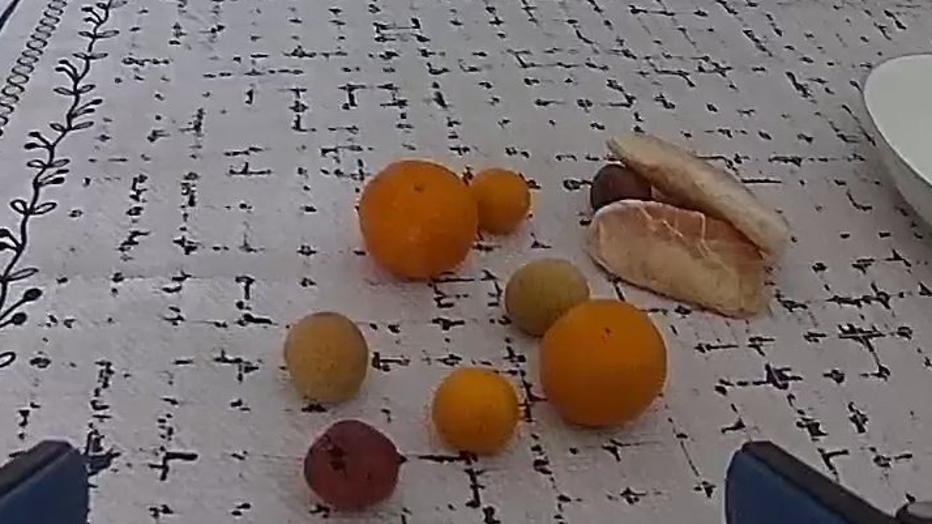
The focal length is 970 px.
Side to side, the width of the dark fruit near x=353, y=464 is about 24 mm.
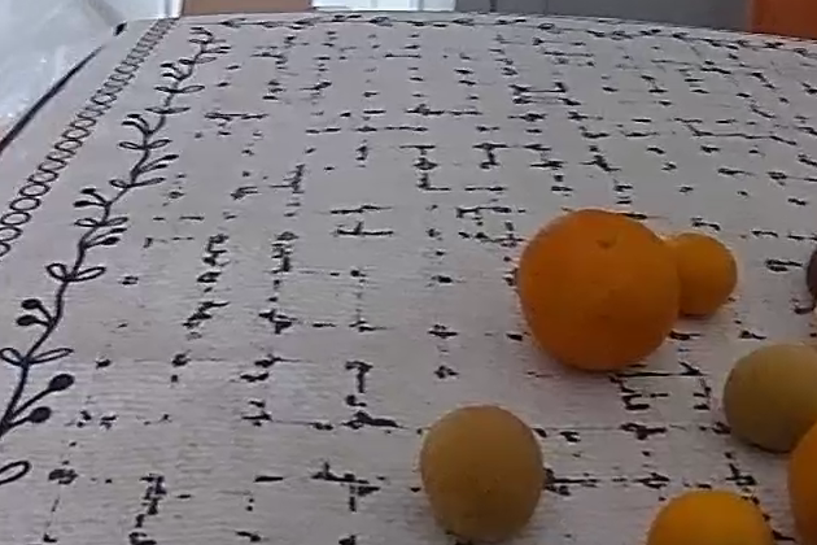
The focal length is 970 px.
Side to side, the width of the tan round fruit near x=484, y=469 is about 25 mm.
